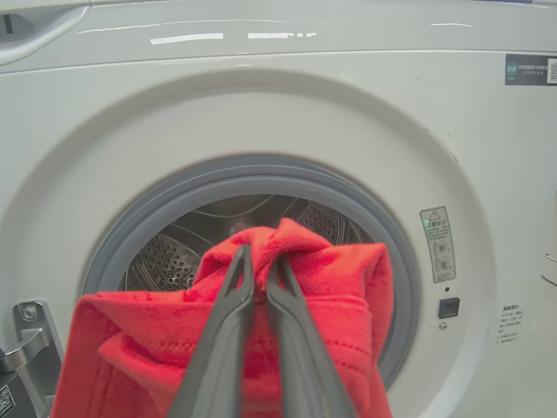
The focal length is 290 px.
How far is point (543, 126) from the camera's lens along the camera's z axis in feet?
0.806

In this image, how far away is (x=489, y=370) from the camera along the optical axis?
29.9 cm

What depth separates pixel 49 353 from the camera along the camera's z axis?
218mm

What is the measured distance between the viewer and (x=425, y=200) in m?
0.258

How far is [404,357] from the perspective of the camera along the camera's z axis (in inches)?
11.49

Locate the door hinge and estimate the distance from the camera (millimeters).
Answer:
(29, 342), 199 millimeters

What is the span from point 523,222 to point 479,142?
89 millimetres

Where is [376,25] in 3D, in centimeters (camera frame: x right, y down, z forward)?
(6.8, -12.8, 20.1)

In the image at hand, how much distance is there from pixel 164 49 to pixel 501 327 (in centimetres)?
37.8

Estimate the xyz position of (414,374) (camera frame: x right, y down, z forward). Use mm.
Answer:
(138, 169, 303)

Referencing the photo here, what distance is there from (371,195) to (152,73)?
0.191 metres

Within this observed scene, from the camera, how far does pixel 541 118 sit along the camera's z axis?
0.799ft

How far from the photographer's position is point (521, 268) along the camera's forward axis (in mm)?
277

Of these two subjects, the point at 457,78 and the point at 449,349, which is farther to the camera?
the point at 449,349

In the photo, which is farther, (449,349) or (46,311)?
(449,349)

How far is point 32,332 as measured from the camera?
20.7 cm

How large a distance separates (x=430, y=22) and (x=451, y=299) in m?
0.242

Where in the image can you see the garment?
(336, 302)
